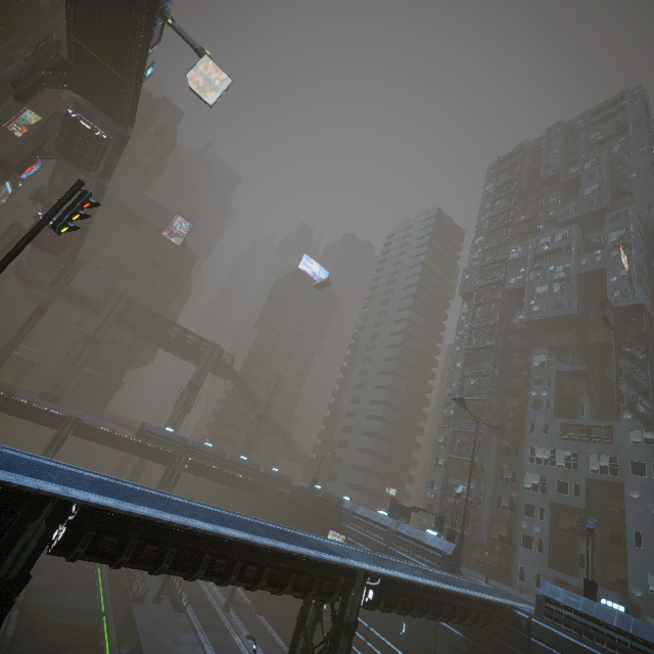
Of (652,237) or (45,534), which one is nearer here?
(45,534)

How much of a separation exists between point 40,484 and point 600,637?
2800cm

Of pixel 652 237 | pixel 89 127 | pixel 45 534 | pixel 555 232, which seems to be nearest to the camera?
pixel 45 534

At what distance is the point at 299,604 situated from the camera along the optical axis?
3356 centimetres

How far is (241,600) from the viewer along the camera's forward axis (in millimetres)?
38625

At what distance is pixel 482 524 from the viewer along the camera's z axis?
120 feet

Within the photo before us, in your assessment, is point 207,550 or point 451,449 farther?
point 451,449

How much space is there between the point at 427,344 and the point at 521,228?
89.9 feet

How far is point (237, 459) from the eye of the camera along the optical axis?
47.5 metres

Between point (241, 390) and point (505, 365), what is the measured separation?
46980 millimetres

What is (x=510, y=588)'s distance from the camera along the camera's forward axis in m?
31.8

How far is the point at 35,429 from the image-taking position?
77.3 m

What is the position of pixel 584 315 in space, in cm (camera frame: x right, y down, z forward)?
(3213, -147, 4088)

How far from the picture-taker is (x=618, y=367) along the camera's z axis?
114ft

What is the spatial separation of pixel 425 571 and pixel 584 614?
8939mm

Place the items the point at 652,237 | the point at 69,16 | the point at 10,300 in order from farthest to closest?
the point at 10,300 > the point at 652,237 > the point at 69,16

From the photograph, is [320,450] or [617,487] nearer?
[617,487]

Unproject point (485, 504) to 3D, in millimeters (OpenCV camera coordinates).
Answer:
(18253, 20366, 37562)

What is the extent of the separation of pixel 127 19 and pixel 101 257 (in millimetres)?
53020

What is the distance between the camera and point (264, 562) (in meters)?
13.6

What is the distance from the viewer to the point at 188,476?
73.9m

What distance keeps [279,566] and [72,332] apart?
2463 inches

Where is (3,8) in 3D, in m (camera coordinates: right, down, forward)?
(-30.66, -30.18, 31.00)
